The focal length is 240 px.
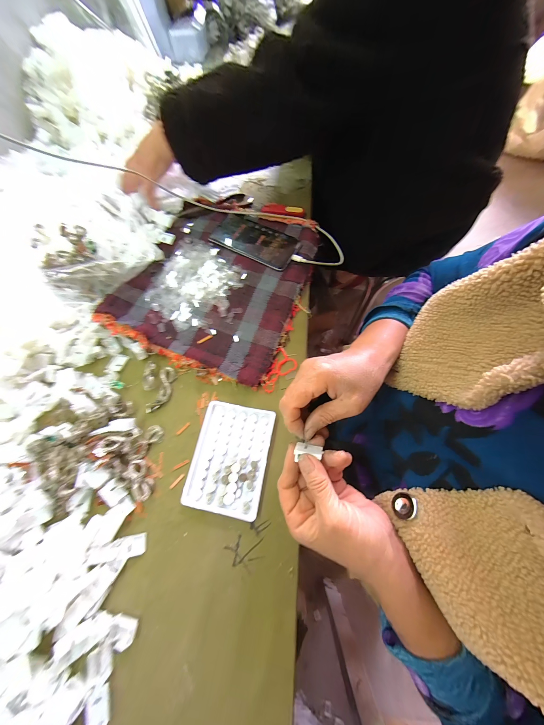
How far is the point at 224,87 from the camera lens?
1.166 feet

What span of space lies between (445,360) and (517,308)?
64 millimetres

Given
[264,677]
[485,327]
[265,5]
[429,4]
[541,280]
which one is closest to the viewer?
[541,280]

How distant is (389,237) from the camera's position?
2.074ft

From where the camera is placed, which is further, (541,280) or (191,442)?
(191,442)

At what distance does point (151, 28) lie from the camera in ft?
2.424

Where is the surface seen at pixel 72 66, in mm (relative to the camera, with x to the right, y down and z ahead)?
(-481, -713, 567)

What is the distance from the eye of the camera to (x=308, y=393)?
0.213 m

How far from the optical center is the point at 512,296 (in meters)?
0.190

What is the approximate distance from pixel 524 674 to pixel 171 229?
64.4 centimetres

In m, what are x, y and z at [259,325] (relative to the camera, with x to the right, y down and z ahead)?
(-0.019, -0.059, 0.369)

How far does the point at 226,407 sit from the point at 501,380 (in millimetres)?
284

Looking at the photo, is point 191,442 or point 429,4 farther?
point 429,4

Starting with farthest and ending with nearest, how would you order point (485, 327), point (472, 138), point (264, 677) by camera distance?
point (472, 138) → point (264, 677) → point (485, 327)

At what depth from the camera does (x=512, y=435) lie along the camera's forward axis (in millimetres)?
175

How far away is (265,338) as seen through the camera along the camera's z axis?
0.359 m

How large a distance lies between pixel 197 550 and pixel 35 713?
0.180 m

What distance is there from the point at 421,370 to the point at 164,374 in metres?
0.334

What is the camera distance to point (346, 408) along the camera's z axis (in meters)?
0.223

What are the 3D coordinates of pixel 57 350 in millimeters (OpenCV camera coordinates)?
(-340, -19, 374)

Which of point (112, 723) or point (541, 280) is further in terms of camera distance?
point (112, 723)

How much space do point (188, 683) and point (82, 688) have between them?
4.11 inches

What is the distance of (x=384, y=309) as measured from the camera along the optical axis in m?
0.307
